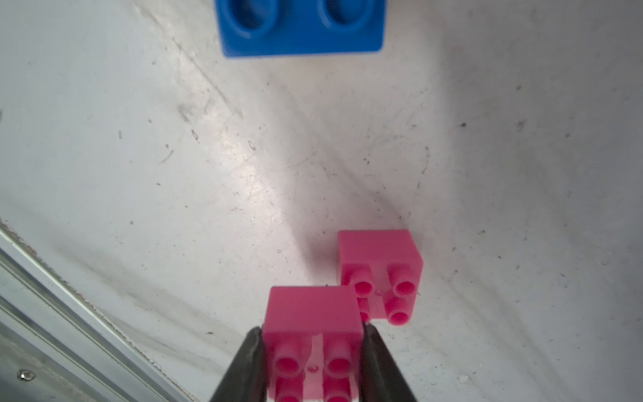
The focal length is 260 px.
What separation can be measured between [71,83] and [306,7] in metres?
0.093

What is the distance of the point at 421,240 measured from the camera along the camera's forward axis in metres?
0.121

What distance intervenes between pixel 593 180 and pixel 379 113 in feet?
0.295

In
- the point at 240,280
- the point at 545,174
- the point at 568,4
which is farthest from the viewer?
the point at 240,280

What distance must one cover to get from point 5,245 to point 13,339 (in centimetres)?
7.5

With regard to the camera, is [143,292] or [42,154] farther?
[143,292]

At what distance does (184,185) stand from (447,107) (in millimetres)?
104

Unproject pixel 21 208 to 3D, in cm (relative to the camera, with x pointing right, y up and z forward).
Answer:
(-13.2, -0.3, 11.1)

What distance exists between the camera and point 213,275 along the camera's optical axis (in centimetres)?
13.1

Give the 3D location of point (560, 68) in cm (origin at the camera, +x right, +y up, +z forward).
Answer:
(7.7, 4.0, 8.8)

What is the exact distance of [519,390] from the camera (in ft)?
0.603

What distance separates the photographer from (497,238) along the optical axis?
0.122 m

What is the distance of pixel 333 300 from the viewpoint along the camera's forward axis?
0.092m

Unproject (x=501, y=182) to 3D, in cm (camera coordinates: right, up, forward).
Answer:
(7.1, 0.7, 10.8)

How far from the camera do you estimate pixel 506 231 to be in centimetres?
12.0

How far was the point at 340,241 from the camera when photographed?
114 millimetres

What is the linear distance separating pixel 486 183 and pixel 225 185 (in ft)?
0.344

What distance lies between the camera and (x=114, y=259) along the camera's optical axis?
4.94 inches

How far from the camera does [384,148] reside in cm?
10.0

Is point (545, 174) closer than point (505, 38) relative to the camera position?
No

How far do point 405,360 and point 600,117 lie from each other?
0.145 metres

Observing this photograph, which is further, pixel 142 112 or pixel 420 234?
pixel 420 234

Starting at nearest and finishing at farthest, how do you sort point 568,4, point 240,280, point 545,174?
point 568,4 < point 545,174 < point 240,280
